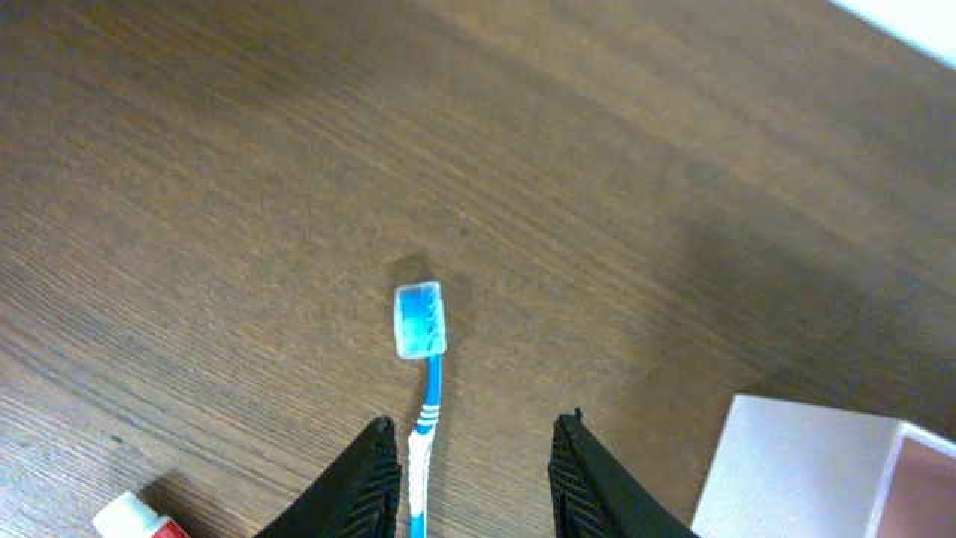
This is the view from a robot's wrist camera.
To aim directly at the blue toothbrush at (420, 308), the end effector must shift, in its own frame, down.
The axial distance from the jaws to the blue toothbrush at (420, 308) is 134 millimeters.
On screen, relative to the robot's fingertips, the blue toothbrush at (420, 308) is higher.
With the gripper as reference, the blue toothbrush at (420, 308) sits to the left.
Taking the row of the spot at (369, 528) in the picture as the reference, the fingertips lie above it.
